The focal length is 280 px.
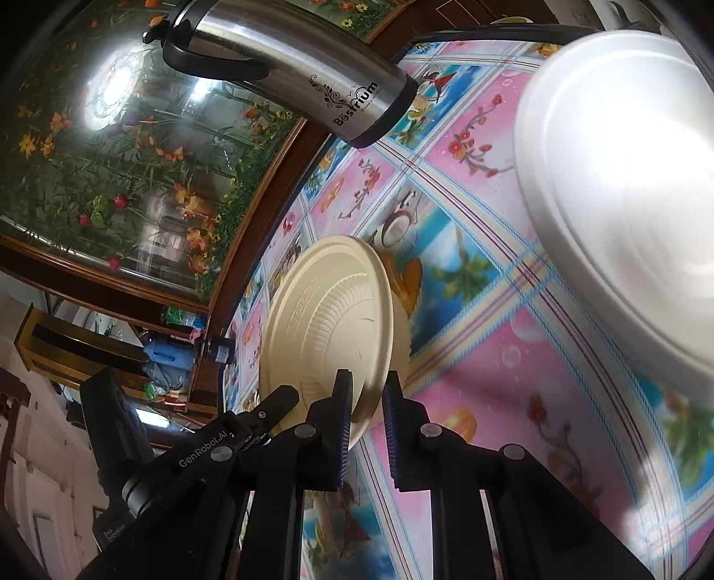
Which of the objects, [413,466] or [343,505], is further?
[343,505]

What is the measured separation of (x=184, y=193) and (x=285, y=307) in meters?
1.146

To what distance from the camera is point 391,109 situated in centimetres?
24.0

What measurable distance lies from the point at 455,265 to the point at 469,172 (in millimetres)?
68

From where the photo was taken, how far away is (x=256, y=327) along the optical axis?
0.433m

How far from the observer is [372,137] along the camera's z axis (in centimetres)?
27.1

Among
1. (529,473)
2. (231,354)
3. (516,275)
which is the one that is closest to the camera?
(529,473)

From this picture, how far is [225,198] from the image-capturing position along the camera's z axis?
105.5 cm

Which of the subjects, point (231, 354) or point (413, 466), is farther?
point (231, 354)

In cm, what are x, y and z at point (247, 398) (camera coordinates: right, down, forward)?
(-18.4, 14.4, 39.0)

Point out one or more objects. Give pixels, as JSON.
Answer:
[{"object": "white foam bowl", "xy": [624, 178]}]

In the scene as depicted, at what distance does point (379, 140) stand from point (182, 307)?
1.431 meters

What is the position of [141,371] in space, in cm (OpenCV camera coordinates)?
(-177.8, 51.6, 161.7)

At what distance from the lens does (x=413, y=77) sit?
0.258m

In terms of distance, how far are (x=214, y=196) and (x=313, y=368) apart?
1.159m

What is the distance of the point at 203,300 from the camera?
1.348m

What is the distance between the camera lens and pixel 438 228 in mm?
171

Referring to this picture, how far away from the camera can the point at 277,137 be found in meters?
0.922
